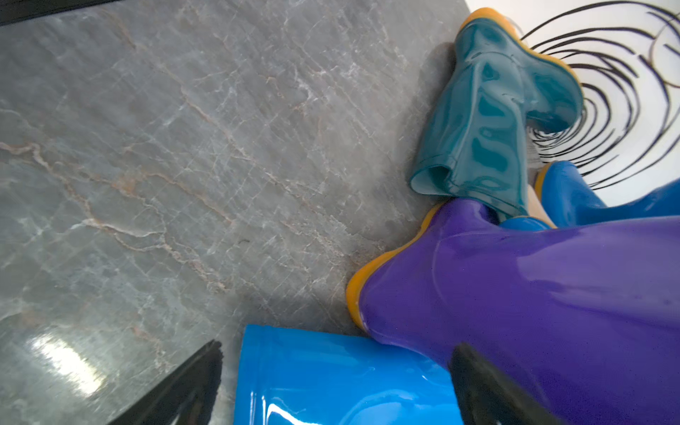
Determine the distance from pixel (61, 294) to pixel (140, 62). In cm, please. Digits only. 14.9
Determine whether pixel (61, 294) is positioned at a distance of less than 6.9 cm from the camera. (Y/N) N
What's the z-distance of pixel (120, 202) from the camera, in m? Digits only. 0.153
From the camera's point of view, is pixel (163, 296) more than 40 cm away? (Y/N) N
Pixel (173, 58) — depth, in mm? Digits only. 180
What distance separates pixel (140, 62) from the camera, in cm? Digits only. 16.9
